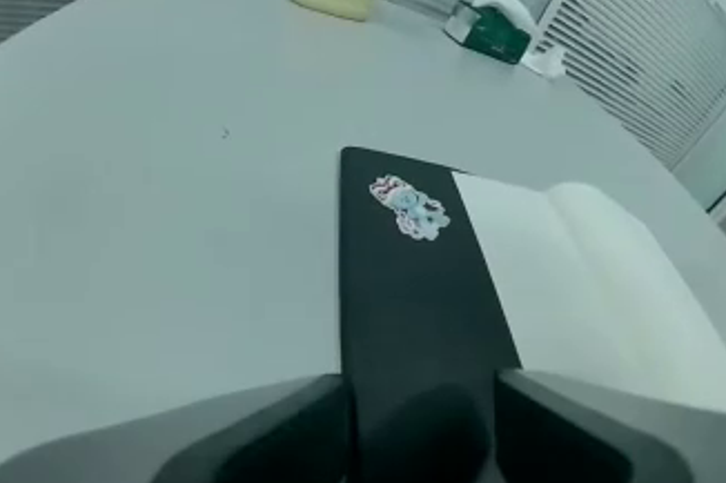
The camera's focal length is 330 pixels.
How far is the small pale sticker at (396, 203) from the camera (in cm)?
17.7
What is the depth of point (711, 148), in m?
1.256
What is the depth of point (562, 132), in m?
0.422
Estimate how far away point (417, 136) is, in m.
0.250
